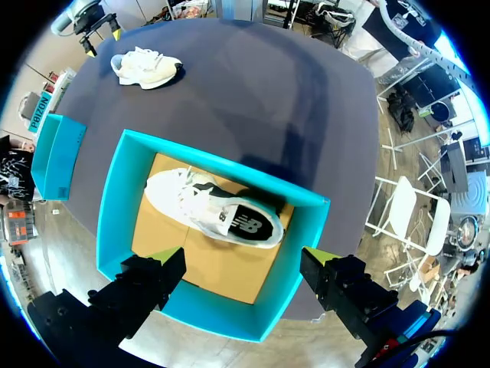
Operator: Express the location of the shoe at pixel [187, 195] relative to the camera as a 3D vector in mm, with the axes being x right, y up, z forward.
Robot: (-97, -14, 271)
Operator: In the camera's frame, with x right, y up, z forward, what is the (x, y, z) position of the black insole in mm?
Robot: (13, -73, 305)
